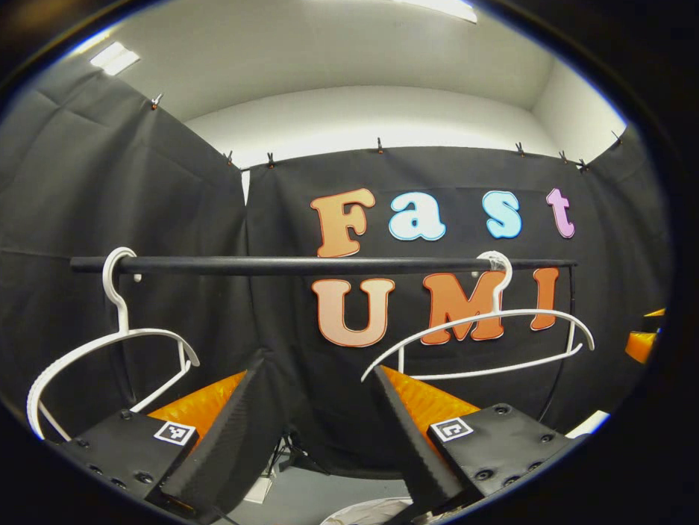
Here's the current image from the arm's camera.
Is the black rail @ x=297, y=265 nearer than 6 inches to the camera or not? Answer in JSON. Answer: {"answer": false}
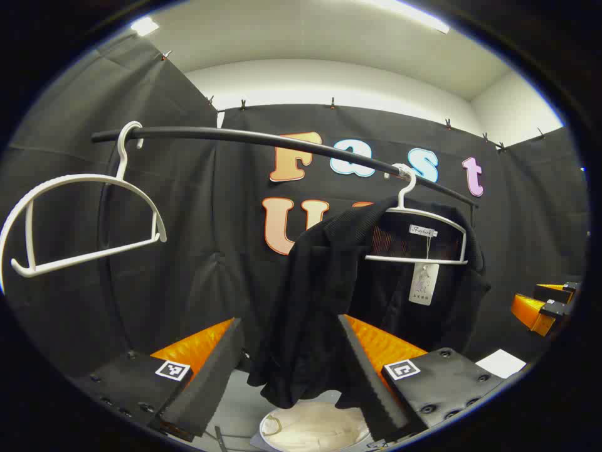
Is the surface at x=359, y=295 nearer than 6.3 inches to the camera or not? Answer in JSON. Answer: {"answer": false}
